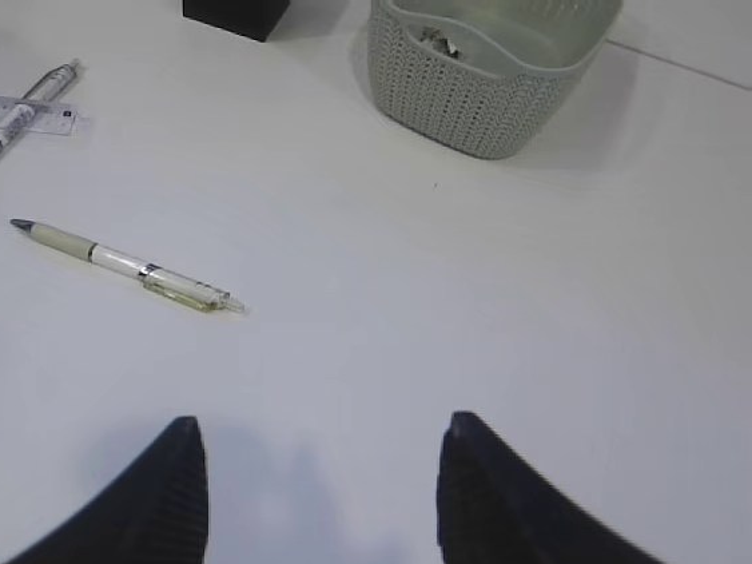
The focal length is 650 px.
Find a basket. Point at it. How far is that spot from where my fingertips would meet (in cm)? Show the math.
Where the fingertips would meet: at (320, 432), depth ≈ 12.1 cm
Basket: at (472, 72), depth ≈ 41.8 cm
Ahead = object depth - fingertip depth = 41.8 - 12.1 = 29.7 cm
Right of the fingertips ≈ 9.3 cm
Down from the fingertips ≈ -16.7 cm
Distance = sqrt(ahead^2 + right^2 + down^2) = sqrt(29.7^2 + 9.3^2 + (-16.7)^2) = 35.3 cm
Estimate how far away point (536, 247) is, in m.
0.445
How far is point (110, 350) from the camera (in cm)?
36.3
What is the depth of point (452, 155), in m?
0.484
